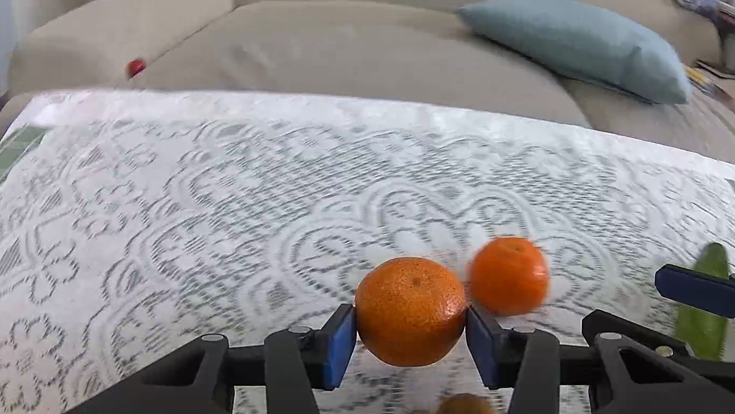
Question: open gripper how much for the orange at column 411, row 304?
a: 18 centimeters
b: 4 centimeters
c: 8 centimeters
Answer: b

Question: How far away from the viewer does the cucumber sit?
a: 19 centimeters
b: 88 centimeters
c: 41 centimeters
Answer: a

